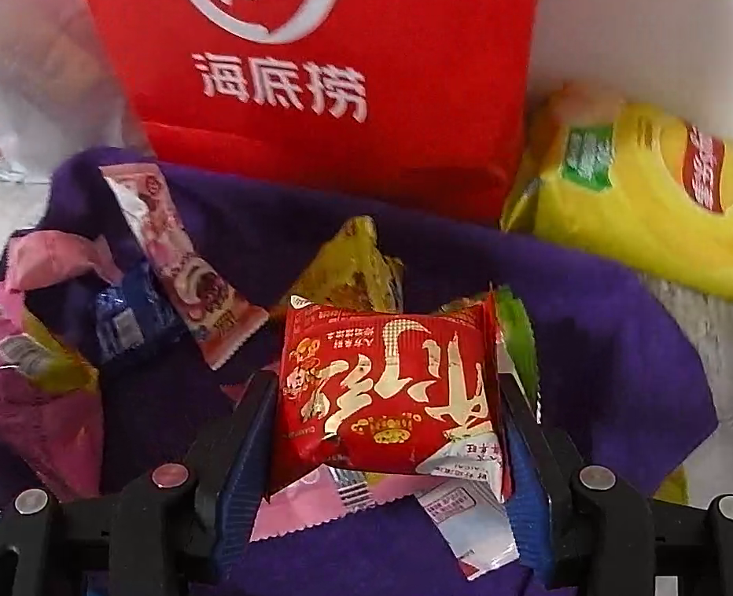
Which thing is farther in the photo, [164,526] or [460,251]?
[460,251]

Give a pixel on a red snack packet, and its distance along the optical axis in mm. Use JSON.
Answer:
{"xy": [387, 395], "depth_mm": 96}

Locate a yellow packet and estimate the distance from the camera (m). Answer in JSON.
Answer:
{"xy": [355, 261], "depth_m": 0.168}

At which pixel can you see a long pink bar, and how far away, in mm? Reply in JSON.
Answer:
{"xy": [182, 261], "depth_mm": 226}

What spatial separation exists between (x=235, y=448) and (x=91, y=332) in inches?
7.53

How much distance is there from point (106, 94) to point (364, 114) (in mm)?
197

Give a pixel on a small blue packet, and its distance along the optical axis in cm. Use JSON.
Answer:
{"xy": [131, 324], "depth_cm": 22.3}

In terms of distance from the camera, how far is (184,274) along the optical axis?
22.4 cm

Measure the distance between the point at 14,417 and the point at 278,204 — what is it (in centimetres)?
16.7

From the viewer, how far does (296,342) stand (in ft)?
0.368

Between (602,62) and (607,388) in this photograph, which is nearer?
(607,388)

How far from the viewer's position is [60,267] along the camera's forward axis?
8.54 inches

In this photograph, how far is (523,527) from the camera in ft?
0.255

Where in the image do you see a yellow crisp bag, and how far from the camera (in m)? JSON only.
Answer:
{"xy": [666, 198], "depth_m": 0.211}

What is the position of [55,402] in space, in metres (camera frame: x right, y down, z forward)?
(-0.132, 0.047, 0.173)

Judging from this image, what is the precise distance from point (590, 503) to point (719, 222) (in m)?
0.216

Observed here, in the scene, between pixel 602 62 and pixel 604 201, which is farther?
pixel 602 62

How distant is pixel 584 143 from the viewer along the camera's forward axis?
0.732ft

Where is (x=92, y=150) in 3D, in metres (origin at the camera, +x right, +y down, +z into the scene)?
(-0.180, -0.092, 0.269)

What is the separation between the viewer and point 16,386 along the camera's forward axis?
6.38 inches

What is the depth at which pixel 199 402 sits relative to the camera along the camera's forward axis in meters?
0.216

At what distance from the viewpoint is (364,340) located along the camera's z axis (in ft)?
0.348
